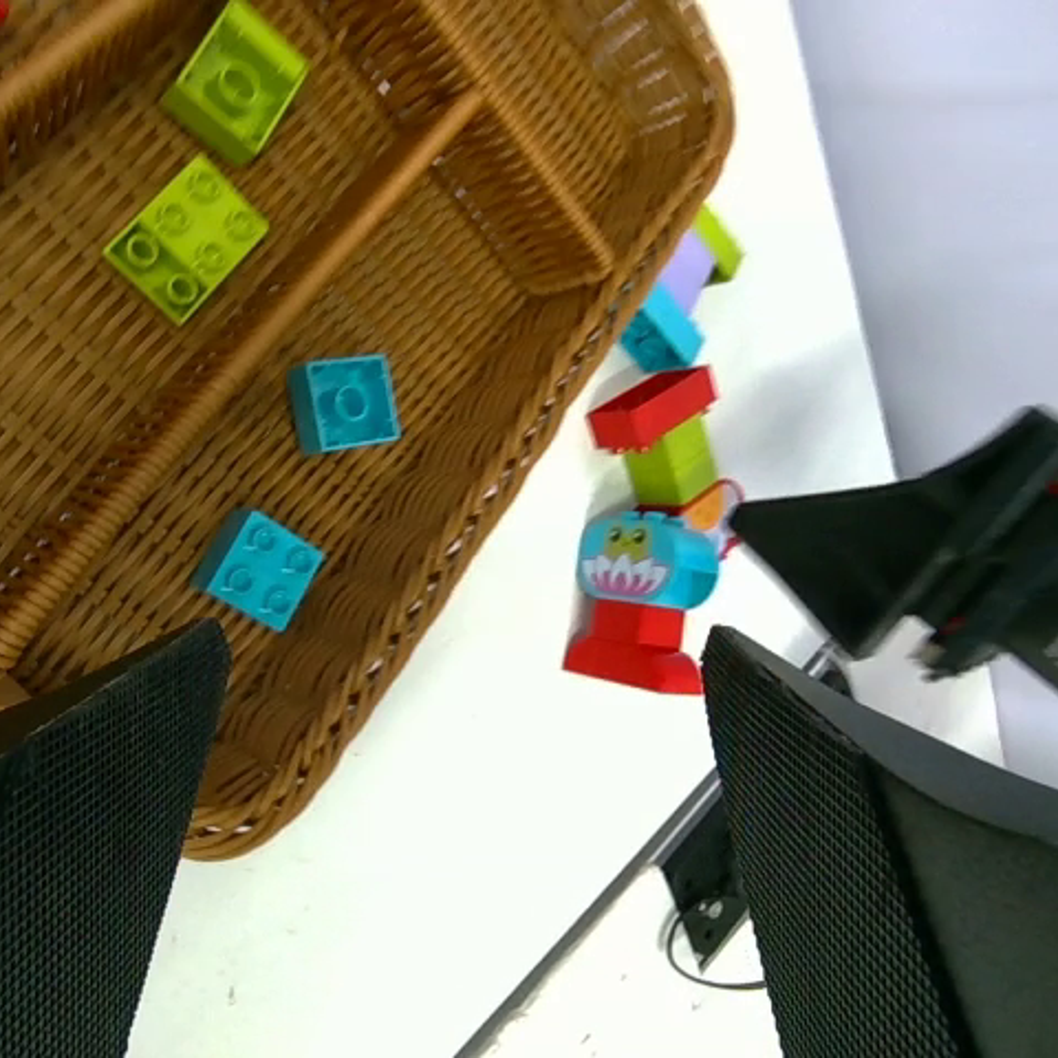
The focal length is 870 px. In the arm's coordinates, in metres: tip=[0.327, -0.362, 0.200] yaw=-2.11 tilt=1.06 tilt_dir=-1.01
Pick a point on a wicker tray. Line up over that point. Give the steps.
Wicker tray: at (25, 450)
Spot straight below the gripper: (144, 585)
Offset right in the image ≈ -0.037 m
Offset up in the image ≈ 0.043 m
Image right, in the arm's axes = (cos(yaw), sin(yaw)) = (cos(-2.11), sin(-2.11)) = (-0.513, -0.858)
Image up, in the arm's axes = (-sin(yaw), cos(yaw)) = (0.858, -0.513)
Move = offset right × image right + offset up × image up = -0.037 × (-0.513, -0.858) + 0.043 × (0.858, -0.513) = (0.056, 0.010) m
Goal = tip + move = (0.327, -0.362) + (0.056, 0.010) = (0.383, -0.352) m
Distance to move = √(0.056² + 0.010²) = 0.057 m
Lined up before moving (within 0.02 m)? 0.057 ≥ 0.02, so no
